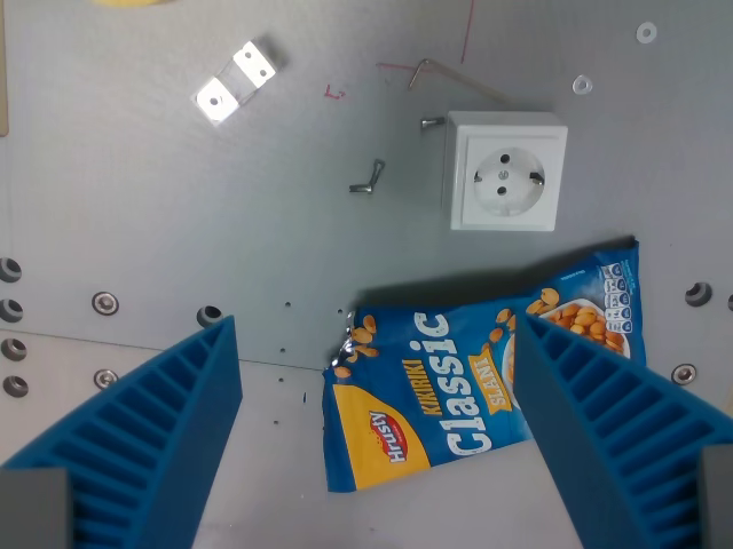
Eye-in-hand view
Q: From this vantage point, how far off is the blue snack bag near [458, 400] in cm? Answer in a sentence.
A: The z-distance from the camera to the blue snack bag near [458, 400] is 46.5 centimetres.
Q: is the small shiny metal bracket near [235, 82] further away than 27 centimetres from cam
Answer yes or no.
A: yes
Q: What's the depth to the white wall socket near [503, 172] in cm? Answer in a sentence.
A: From where the picture was taken, the white wall socket near [503, 172] is about 40.7 centimetres away.
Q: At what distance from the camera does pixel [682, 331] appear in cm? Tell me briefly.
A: Along the camera's viewing axis, pixel [682, 331] is 48.8 centimetres out.
